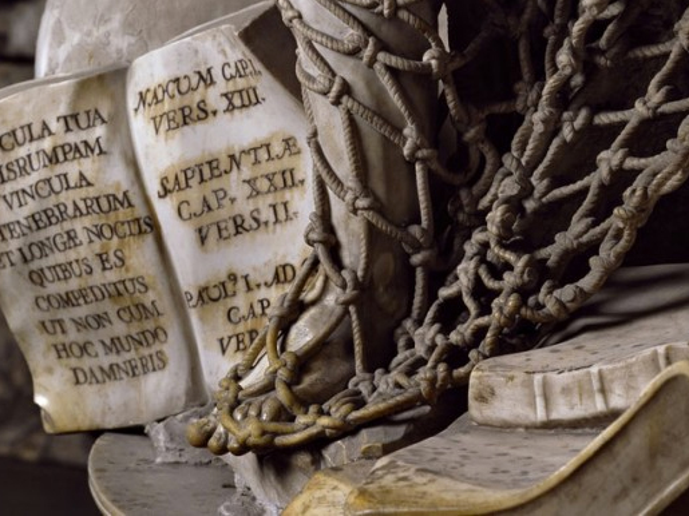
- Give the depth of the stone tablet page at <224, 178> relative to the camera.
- The depth of the stone tablet page at <224, 178> is 6.7 feet.
